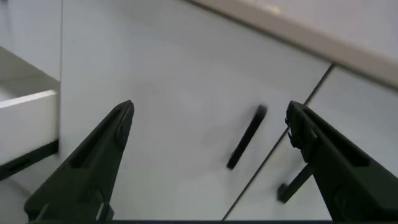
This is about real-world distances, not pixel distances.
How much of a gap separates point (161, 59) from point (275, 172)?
23.2 centimetres

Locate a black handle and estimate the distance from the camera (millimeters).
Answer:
(245, 146), 265 millimeters

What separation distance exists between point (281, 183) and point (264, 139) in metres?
0.08

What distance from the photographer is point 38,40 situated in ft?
1.23

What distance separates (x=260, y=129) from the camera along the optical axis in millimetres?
276

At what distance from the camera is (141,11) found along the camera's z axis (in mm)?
272

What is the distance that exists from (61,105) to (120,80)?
182 mm

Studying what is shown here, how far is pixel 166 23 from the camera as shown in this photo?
26.5 centimetres

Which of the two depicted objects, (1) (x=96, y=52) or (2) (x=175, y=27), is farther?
(1) (x=96, y=52)

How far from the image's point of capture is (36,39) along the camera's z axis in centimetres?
37.5

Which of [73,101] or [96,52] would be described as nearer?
[96,52]

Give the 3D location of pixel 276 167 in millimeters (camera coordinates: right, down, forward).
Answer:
(115, 79, 290)

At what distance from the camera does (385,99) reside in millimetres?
214

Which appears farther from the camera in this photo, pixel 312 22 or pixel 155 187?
pixel 155 187

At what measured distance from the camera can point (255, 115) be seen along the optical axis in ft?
0.83

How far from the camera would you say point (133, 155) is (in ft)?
1.25

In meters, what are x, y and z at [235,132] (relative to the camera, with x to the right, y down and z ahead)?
(0.055, 0.029, 0.290)

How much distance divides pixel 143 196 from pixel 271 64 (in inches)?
13.92
